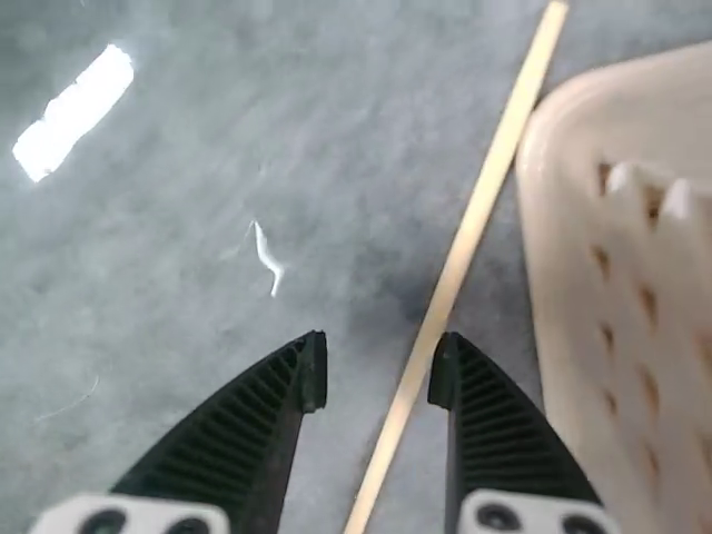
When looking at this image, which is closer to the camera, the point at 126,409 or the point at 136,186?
the point at 136,186

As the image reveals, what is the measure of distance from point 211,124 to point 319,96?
0.087 ft

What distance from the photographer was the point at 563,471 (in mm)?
84

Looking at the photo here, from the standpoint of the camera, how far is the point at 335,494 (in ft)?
0.534

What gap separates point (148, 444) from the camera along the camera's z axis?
0.153 metres

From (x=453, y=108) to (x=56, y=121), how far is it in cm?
9.3

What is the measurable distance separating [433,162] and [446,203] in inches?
0.43

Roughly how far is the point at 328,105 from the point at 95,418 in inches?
4.46

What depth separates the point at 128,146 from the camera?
120mm

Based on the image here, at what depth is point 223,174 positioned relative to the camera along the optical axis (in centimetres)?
12.4

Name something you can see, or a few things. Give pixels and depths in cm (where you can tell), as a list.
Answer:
- basket [606, 257]
- wooden chopstick [490, 189]: 12.5 cm

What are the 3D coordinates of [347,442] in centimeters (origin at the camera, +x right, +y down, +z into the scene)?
(-0.6, 5.4, 15.5)

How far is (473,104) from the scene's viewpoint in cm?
12.0

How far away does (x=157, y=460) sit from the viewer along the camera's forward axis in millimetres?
86

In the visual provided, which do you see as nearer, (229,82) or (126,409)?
(229,82)

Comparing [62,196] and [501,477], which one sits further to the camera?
[62,196]

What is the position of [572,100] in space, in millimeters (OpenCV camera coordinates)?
(47, -38, 114)

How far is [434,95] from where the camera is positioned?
0.119 m
